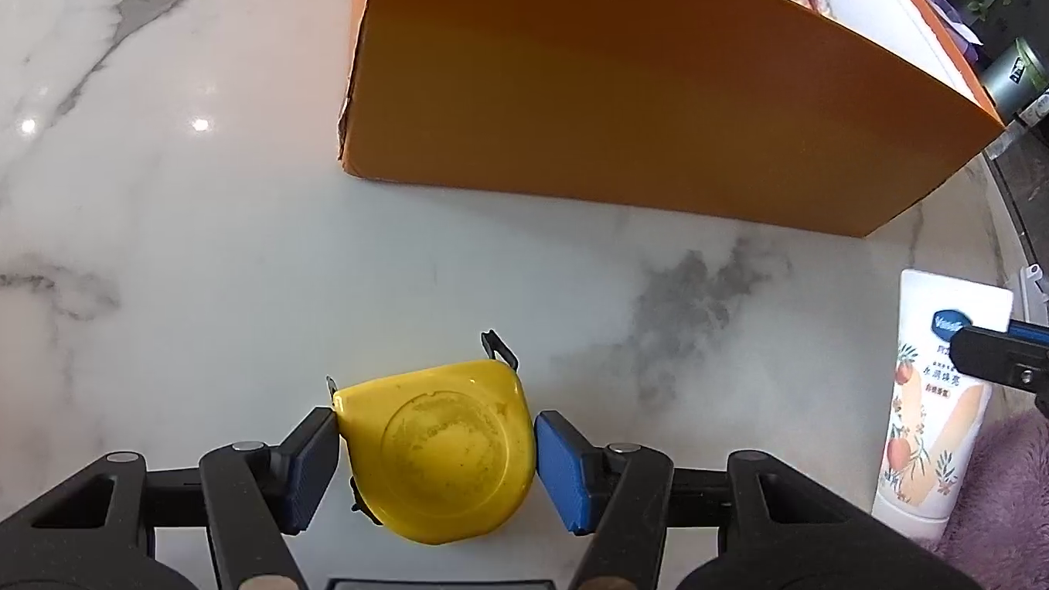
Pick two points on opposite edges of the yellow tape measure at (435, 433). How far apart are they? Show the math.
True span ≈ 4.6 cm
Edges: (424, 368), (454, 541)
Apparent span = √((454 - 424)² + (541 - 368)²) = 176 px
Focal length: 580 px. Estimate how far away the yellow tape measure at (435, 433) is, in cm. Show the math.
Distance from the camera = focal length × true span / apparent span = 580 × 4.6 / 176 = 15.2 cm
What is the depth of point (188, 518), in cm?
9.2
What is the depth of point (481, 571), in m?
0.162
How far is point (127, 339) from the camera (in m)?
0.166
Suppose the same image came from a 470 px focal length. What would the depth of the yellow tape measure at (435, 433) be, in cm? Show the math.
Distance from the camera = focal length × true span / apparent span = 470 × 4.6 / 176 = 12.3 cm
